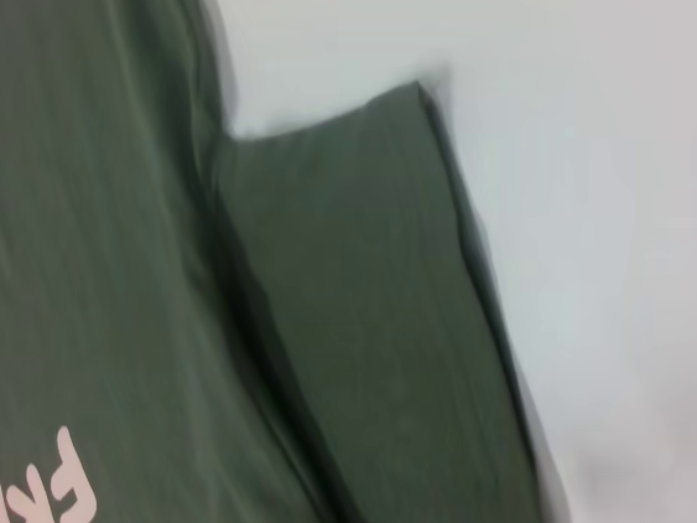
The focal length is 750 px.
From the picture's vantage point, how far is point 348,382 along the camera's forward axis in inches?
9.87

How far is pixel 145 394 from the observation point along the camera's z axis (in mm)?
320

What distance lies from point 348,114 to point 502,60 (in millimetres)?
56

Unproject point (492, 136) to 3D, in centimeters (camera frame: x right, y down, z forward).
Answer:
(4.2, -3.6, 22.1)

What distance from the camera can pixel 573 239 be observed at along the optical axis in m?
0.20

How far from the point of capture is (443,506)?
0.23 meters

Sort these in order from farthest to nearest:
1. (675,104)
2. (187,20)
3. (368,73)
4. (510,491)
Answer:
1. (187,20)
2. (368,73)
3. (510,491)
4. (675,104)

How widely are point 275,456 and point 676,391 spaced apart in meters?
0.13

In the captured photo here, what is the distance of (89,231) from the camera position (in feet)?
1.14

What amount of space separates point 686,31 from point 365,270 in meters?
0.11

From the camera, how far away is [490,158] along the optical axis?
0.22 m

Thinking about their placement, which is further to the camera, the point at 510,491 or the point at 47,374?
the point at 47,374

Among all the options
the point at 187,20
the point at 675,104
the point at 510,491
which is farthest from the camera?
the point at 187,20

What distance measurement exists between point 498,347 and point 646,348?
42 millimetres

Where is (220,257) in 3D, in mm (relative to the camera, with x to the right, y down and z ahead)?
(-48, -2, 281)

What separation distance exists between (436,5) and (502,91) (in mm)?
38

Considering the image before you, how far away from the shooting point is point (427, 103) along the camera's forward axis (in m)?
0.23

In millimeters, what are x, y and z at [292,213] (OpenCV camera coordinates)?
(-20, -17, 267)

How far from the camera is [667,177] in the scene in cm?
19.0

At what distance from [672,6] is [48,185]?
0.29 meters

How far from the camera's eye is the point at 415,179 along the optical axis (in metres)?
0.23

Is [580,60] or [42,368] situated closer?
[580,60]

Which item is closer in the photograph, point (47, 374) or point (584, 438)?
point (584, 438)
